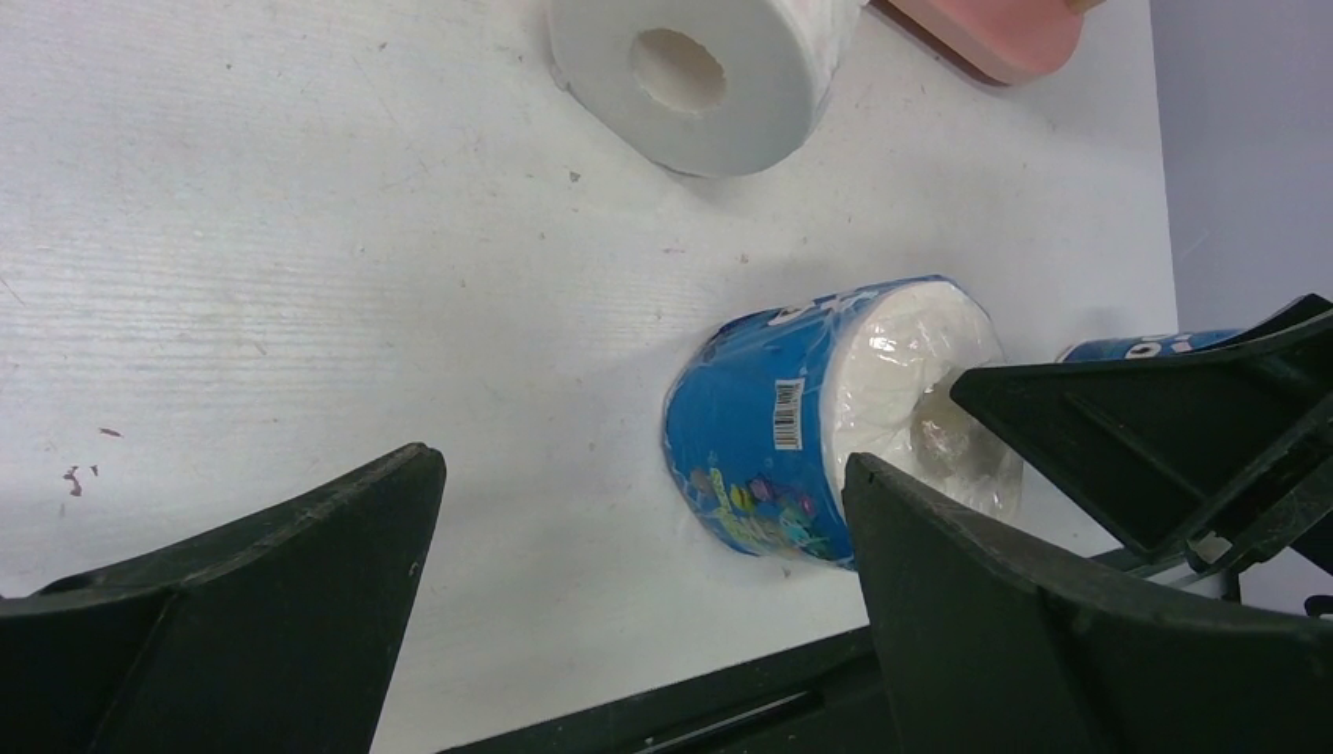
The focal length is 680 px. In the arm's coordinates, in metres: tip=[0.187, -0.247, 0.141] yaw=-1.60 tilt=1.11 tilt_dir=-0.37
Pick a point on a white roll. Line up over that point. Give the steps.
White roll: at (701, 74)
Going straight down, the gripper lands at: (462, 463)
Gap right in the image ≈ 0.064 m
Gap up in the image ≈ 0.146 m
Image right, in the arm's axes = (cos(yaw), sin(yaw)) = (cos(-1.60), sin(-1.60)) = (-0.029, -1.000)
Image up, in the arm's axes = (-sin(yaw), cos(yaw)) = (1.000, -0.029)
Move = gap right × image right + gap up × image up = 0.064 × (-0.029, -1.000) + 0.146 × (1.000, -0.029) = (0.144, -0.068) m
Target = tip + move = (0.187, -0.247) + (0.144, -0.068) = (0.331, -0.315) m
Length of the move = √(0.144² + (-0.068)²) = 0.159 m
Lined up to begin with (within 0.02 m)? 0.159 ≥ 0.02, so no
